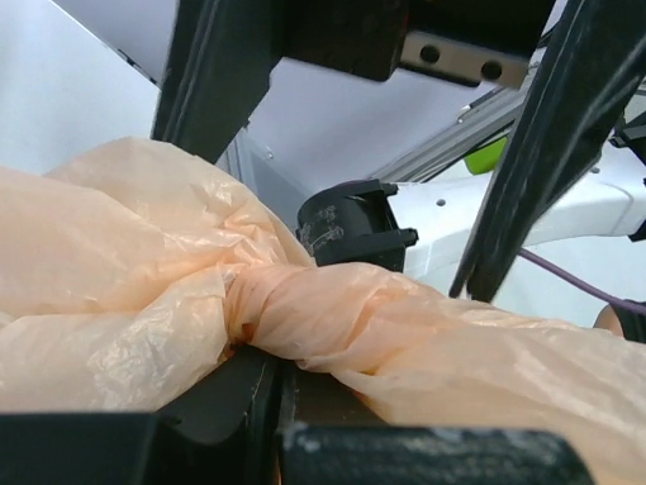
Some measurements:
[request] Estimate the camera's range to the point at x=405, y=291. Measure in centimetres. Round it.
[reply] about 9 cm
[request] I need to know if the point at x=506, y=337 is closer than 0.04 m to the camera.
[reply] nope
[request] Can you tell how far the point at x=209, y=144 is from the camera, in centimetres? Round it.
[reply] about 13 cm
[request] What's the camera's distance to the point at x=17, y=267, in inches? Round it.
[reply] about 4 in
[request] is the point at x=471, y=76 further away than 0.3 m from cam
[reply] nope
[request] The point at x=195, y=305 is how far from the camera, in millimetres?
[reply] about 95 mm
